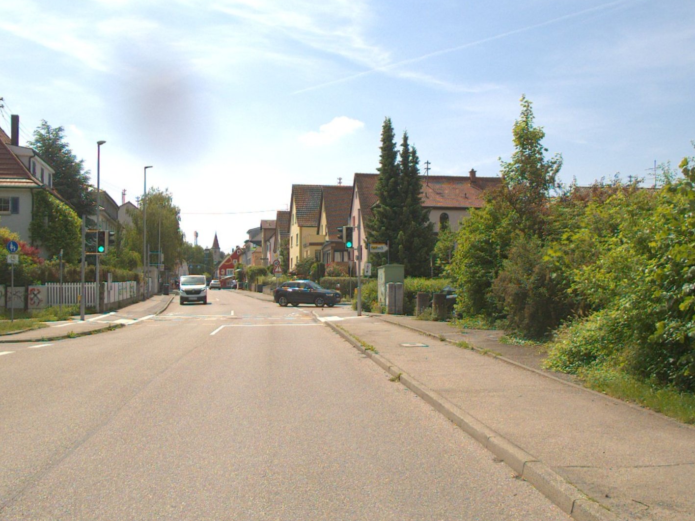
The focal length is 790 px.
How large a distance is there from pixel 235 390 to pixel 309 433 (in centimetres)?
323

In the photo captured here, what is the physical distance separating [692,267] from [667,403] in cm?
143

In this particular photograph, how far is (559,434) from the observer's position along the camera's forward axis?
7.18 metres

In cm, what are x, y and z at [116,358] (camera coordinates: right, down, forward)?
(-459, 186, 1554)

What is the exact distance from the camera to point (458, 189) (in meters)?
74.9

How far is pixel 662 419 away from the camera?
26.1 ft

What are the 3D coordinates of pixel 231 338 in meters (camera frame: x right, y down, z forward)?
(-3.21, 2.05, 21.85)

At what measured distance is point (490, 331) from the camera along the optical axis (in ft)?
63.7

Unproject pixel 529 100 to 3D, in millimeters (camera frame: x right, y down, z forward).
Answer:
(5837, -4908, 25934)

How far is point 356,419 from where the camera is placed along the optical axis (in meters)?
8.50

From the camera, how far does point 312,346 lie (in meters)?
18.5

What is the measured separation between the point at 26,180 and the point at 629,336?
4691cm

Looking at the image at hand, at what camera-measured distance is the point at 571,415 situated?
8215 mm

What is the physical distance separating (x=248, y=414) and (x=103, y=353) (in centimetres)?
899

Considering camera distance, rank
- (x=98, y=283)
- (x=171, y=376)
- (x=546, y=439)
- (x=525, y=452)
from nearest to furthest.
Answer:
(x=525, y=452) < (x=546, y=439) < (x=171, y=376) < (x=98, y=283)

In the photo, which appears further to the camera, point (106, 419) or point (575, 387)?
point (575, 387)

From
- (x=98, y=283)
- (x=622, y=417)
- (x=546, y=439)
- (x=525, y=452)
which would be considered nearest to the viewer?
(x=525, y=452)

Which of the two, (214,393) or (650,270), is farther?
(214,393)

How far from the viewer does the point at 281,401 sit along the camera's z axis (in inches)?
383

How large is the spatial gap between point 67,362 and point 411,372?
21.8 ft

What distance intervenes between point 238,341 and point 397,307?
1577 cm

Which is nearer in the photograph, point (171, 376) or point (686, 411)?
point (686, 411)

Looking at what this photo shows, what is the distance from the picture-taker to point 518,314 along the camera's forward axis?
16820mm
